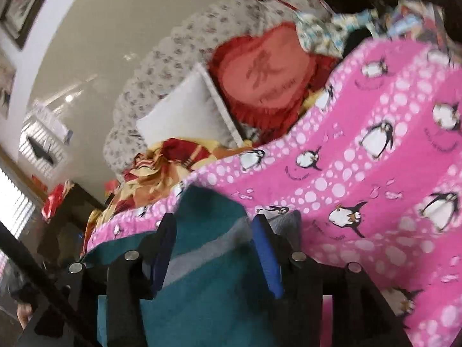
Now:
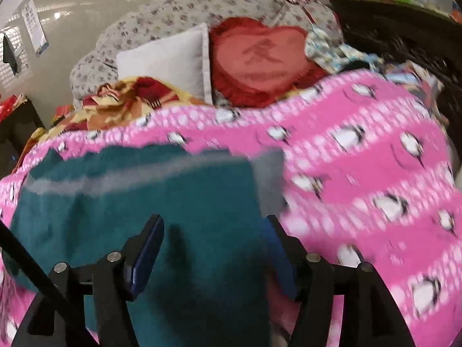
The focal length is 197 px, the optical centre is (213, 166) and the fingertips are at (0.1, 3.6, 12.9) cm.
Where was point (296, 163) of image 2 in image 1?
[332, 192]
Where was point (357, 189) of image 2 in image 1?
[400, 205]
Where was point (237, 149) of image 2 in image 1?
[271, 192]
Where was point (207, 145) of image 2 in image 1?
[242, 199]
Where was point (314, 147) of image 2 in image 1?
[346, 165]
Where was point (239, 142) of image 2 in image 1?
[271, 184]
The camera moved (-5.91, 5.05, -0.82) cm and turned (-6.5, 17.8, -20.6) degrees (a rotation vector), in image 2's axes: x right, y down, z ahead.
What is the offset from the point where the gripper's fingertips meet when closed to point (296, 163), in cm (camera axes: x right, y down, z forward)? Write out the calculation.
Same point in image 1: (332, 192)
Lens distortion: too large to triangulate
Estimated depth: about 27.6 cm
Right of the camera: about 12.5 cm
Down from the camera: about -0.5 cm
Offset = (right, down, depth) - fingertips = (12.5, -0.5, 27.6) - (0.1, 3.6, 12.9) = (12.4, -4.1, 14.7) cm
Between the fingers? no
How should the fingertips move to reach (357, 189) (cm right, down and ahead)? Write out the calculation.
Same point in image 1: (400, 205)
Lens distortion: too large to triangulate
Estimated depth: about 19.7 cm
Right of the camera: about 18.0 cm
Down from the camera: about 3.0 cm
Offset = (right, down, depth) - fingertips = (18.0, 3.0, 19.7) - (0.1, 3.6, 12.9) = (17.9, -0.6, 6.8) cm
Between the fingers? no
